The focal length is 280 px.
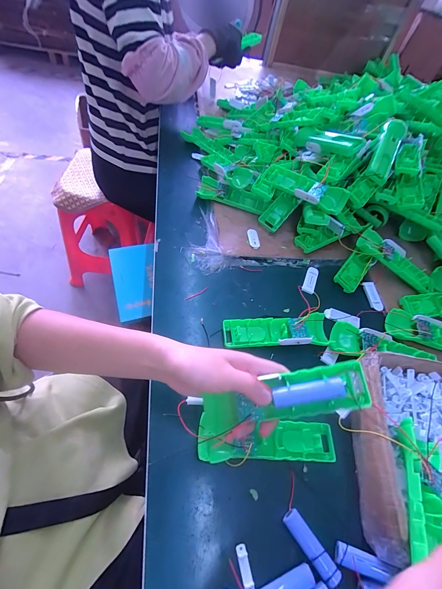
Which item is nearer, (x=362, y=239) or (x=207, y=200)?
(x=362, y=239)

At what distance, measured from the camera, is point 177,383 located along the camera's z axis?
0.935ft

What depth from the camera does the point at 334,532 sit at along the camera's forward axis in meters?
0.298

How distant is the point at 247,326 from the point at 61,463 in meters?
0.300

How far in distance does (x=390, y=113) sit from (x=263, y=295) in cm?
50.7

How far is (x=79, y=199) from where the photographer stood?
0.932 meters

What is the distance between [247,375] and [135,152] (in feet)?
2.545

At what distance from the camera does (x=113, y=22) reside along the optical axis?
0.583 m

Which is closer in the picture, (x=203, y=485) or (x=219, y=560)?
(x=219, y=560)

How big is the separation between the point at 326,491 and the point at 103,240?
144.4 centimetres

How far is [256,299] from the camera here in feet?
1.509

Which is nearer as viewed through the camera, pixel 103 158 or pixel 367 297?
pixel 367 297

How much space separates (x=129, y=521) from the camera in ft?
1.159

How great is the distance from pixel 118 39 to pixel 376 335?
30.70 inches

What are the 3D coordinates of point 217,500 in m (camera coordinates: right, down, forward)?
(-0.004, 0.232, 0.310)

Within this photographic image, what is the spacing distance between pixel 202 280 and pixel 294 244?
200mm

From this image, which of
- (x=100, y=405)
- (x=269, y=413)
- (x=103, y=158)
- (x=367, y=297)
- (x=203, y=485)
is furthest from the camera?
(x=103, y=158)

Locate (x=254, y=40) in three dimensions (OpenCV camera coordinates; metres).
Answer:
(0.101, -0.759, 0.825)

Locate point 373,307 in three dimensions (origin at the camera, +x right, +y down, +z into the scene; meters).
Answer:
(0.271, 0.023, 0.492)

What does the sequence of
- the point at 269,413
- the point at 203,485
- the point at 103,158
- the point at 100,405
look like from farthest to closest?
1. the point at 103,158
2. the point at 100,405
3. the point at 203,485
4. the point at 269,413

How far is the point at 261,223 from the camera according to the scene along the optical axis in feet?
1.801

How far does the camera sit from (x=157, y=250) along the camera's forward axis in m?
0.492

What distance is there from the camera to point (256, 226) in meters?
0.549
